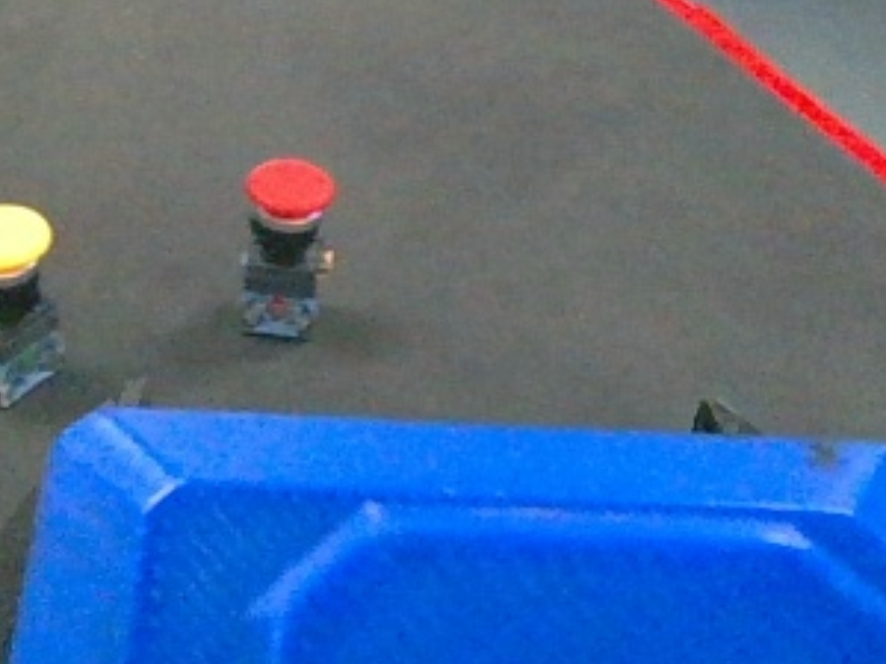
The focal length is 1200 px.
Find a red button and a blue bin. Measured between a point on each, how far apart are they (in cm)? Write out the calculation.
Red button: at (293, 190), depth: about 51.3 cm
Blue bin: at (358, 644), depth: about 6.0 cm
Gap across the image: about 2.4 cm
Depth gap = 51.3 - 6.0 = 45.3 cm
Total distance = sqrt(gap across the image^2 + depth gap^2) = sqrt(2.4^2 + 45.3^2) = 45.4 cm
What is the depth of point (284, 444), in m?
0.07
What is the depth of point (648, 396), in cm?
53.8
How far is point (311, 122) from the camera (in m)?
0.74
